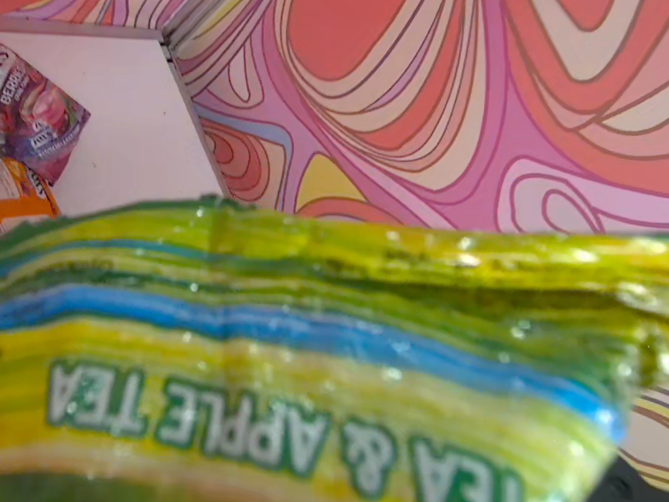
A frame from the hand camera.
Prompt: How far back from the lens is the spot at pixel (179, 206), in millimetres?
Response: 74

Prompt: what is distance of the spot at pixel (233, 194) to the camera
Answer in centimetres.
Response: 85.0

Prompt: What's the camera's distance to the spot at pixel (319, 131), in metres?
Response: 0.741

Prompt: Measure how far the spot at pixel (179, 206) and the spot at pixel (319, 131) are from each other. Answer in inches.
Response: 27.0

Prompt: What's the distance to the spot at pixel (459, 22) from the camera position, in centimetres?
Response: 62.0

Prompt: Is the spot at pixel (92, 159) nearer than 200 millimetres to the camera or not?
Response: No

